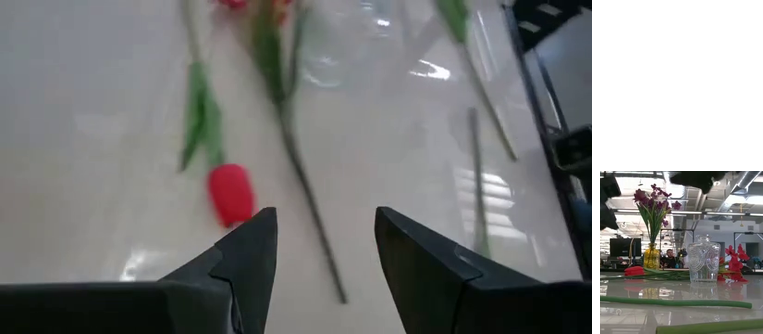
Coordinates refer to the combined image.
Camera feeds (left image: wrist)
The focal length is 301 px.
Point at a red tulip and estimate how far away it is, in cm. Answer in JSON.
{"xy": [229, 194], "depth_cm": 21.5}
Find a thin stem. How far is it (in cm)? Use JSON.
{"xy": [313, 212], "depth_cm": 25.7}
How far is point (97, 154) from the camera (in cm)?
22.0
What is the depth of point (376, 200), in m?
0.283
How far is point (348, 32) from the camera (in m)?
0.369
